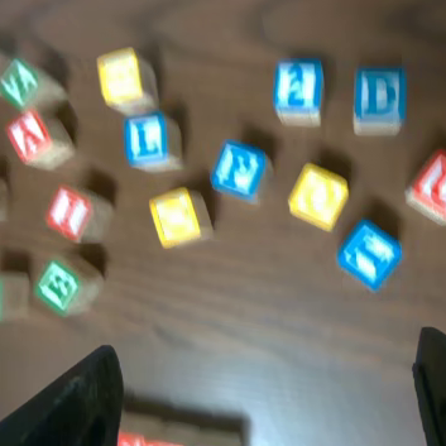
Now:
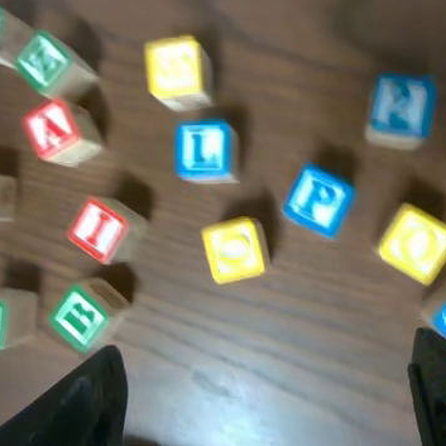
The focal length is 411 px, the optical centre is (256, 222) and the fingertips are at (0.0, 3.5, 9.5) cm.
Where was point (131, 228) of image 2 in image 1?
[98, 212]
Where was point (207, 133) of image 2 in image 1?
[148, 124]
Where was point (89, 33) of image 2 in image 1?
[57, 59]
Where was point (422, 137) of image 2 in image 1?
[316, 110]
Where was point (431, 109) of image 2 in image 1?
[321, 86]
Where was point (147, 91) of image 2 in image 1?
[103, 99]
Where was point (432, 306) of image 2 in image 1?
[340, 249]
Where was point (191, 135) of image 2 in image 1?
[136, 128]
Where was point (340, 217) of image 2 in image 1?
[256, 183]
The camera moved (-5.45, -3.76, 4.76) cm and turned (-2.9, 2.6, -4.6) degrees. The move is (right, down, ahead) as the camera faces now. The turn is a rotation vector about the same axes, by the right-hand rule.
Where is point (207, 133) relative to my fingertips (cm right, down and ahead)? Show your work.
Match in image 1: (148, 124)
Lens distortion: small
Without the rotation = (148, 124) rotated by (2.9, -2.6, 4.6) degrees = (135, 91)
Parallax in x = 135 - 207 = -72 px
Pixels from centre = 135 - 256 = -121 px
Depth = (focal length * move right - pixels from centre * move ahead) / parallax = (411 * (-5.45) - (-121) * 4.76) / (-72) = (-2239.95 - (-575.96)) / (-72) = -1663.99 / (-72) = 23.1 cm
Right of the camera = (x - centre x) * depth / focal length = (207 - 256) * 23.1 / 411 = -2.8 cm
Down from the camera = (y - centre y) * depth / focal length = (133 - 222) * 23.1 / 411 = -5.0 cm
From the fingertips = (right, down, depth) - fingertips = (-2.8, -5.0, 23.1) - (0.0, 3.5, 9.5) = (-2.8, -8.5, 13.6) cm
Would the fingertips close on that exact spot? no
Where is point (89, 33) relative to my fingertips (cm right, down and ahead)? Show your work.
Match in image 1: (57, 59)
Lens distortion: small
Without the rotation = (57, 59) rotated by (2.9, -2.6, 4.6) degrees = (44, 13)
Parallax in x = 44 - 89 = -45 px
Pixels from centre = 44 - 256 = -212 px
Depth = (focal length * move right - pixels from centre * move ahead) / parallax = (411 * (-5.45) - (-212) * 4.76) / (-45) = (-2239.95 - (-1009.12)) / (-45) = -1230.83 / (-45) = 27.4 cm
Right of the camera: about -11.2 cm
Down from the camera: about -12.7 cm
From the fingertips = (right, down, depth) - fingertips = (-11.2, -12.7, 27.4) - (0.0, 3.5, 9.5) = (-11.2, -16.2, 17.9) cm
Would the fingertips close on that exact spot? no
